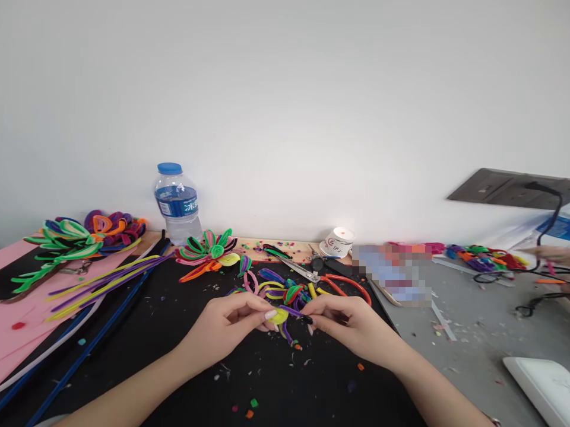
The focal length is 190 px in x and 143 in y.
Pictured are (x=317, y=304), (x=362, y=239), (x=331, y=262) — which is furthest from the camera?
(x=362, y=239)

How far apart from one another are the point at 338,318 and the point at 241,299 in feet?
0.437

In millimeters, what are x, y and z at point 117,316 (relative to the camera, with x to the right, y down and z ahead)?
(-241, 197, 260)

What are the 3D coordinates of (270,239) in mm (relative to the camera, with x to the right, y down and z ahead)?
(-37, 86, 463)

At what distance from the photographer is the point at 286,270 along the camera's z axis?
37.8 centimetres

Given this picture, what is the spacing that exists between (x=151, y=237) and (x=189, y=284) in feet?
0.591

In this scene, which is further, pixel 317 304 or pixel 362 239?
pixel 362 239

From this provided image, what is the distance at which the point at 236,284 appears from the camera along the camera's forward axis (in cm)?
33.4

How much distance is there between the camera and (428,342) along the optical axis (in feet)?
0.959

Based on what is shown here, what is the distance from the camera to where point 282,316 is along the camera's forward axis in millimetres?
235

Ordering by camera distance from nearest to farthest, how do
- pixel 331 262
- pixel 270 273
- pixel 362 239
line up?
pixel 270 273, pixel 331 262, pixel 362 239

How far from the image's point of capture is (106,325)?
24.9cm

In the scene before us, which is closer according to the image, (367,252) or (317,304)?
(317,304)

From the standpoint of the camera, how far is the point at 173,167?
0.893 feet

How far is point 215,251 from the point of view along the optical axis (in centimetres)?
31.3

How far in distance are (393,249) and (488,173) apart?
0.267 m

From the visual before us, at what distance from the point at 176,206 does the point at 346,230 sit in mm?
346

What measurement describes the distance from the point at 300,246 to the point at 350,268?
12.5 centimetres

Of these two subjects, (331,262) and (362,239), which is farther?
(362,239)

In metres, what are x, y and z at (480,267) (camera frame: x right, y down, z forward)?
(0.442, 0.164, 0.441)

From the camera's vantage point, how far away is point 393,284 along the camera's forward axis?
38.7 cm

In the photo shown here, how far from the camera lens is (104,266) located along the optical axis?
32.7 centimetres

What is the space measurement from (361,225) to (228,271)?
0.382 meters
